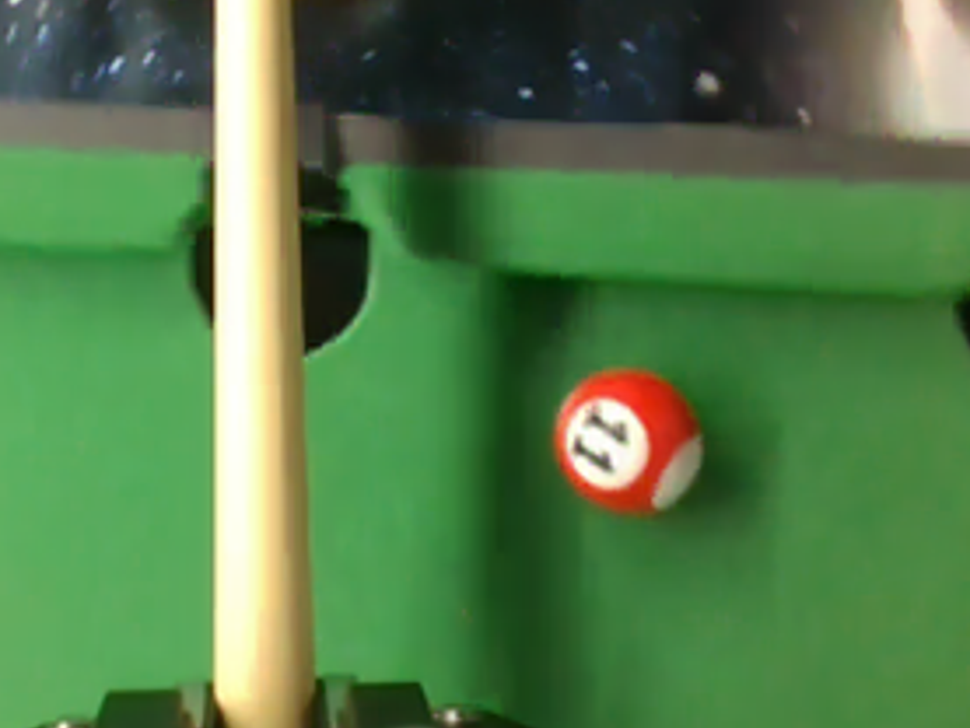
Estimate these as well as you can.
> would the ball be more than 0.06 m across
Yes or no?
No
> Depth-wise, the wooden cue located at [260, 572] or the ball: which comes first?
The wooden cue
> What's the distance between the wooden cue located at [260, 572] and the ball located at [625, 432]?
Around 0.117 m
